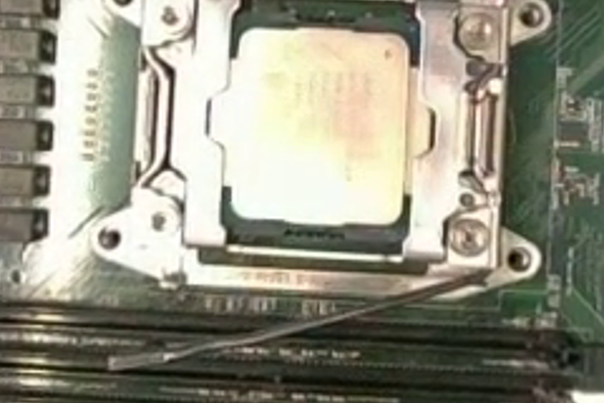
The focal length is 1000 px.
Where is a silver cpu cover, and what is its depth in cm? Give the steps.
Position in the image: (320, 144)
Endpoints: (139, 116), (501, 131)
Size in pixels = sqrt((501 - 139)^2 + (131 - 116)^2) = 362 px
Physical size ≈ 8.2 cm
Distance from the camera = focal length * physical size / size in pixels = 1000 * 8.2 / 362 = 22.7 cm
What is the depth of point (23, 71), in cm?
22.8
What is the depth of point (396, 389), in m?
0.23
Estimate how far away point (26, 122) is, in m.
0.23
